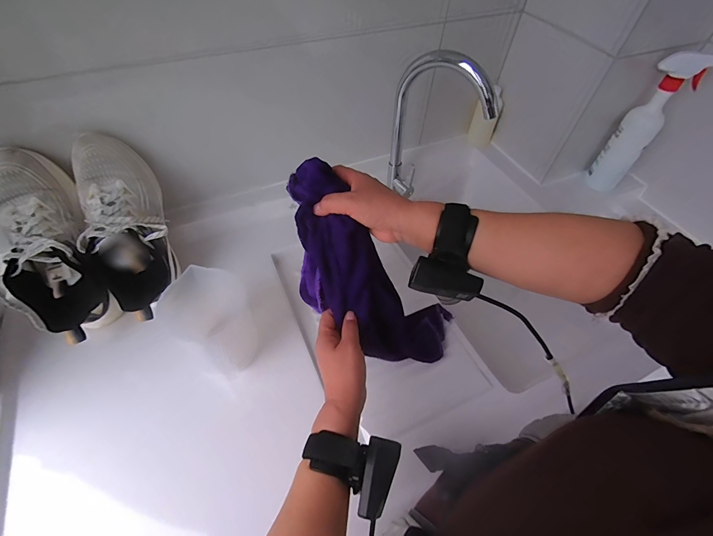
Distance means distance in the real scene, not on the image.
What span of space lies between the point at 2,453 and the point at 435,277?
0.620 metres

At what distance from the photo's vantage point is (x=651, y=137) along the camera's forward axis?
691 millimetres

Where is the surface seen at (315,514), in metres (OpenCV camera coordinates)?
(-0.035, 0.215, 0.295)

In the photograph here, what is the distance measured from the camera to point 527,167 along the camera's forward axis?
846mm

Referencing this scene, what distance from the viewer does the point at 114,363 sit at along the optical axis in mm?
617

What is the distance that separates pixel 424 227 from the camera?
0.343m

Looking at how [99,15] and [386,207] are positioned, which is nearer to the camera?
[386,207]

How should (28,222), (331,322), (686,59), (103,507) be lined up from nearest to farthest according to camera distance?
(331,322), (28,222), (103,507), (686,59)

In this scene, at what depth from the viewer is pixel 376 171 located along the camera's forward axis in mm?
797

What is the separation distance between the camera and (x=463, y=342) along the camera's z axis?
1.945 ft

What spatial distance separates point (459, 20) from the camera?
2.405 ft

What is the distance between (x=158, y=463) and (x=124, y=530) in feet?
0.319

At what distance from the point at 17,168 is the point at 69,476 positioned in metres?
0.456

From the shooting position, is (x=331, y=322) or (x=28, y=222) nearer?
(x=331, y=322)

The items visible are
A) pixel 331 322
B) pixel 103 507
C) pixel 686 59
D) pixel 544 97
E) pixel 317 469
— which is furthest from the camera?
pixel 544 97

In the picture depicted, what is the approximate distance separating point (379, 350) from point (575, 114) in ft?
2.149

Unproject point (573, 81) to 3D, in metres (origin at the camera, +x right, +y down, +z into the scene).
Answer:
(0.427, -0.368, 0.668)

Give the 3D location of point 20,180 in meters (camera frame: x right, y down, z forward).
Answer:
(-0.473, -0.123, 0.477)

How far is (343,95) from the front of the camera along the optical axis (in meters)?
0.721

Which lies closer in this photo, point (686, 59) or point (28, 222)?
point (28, 222)

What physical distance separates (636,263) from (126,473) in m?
0.769

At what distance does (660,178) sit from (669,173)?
0.018 meters

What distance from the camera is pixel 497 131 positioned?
868 mm
